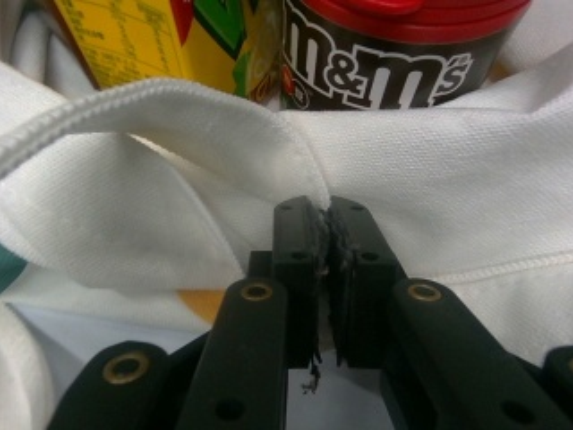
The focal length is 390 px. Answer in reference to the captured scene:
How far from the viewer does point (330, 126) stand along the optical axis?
0.093 meters

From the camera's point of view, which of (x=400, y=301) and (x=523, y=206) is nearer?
(x=400, y=301)

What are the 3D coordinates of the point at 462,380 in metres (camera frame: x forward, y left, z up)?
(0.051, -0.023, -0.022)

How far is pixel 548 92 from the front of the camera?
0.093m

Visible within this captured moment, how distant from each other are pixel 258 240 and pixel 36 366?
75mm

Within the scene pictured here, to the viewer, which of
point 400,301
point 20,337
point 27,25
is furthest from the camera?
point 27,25

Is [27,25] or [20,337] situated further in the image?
[27,25]

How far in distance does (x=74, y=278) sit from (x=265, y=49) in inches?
3.59

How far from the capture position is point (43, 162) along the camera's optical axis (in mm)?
72

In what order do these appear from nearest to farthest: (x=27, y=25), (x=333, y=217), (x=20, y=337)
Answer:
(x=333, y=217), (x=20, y=337), (x=27, y=25)

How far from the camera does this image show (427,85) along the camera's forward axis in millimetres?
98

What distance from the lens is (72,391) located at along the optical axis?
0.050 meters

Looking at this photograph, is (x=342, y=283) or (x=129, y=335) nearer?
(x=342, y=283)

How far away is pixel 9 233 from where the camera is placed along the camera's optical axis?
0.258ft

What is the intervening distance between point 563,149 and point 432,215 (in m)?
0.033

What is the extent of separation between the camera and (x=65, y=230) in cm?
7.6

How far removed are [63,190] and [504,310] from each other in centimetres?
10.9

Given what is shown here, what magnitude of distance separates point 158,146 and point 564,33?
0.401 feet

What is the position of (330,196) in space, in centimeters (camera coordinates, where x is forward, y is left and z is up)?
(9.4, -1.0, 0.5)

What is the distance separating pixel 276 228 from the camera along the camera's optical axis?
8.1 cm

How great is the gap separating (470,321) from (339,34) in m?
0.069

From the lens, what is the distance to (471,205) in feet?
0.341

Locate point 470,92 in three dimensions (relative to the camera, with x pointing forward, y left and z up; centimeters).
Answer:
(10.6, -4.9, 3.3)
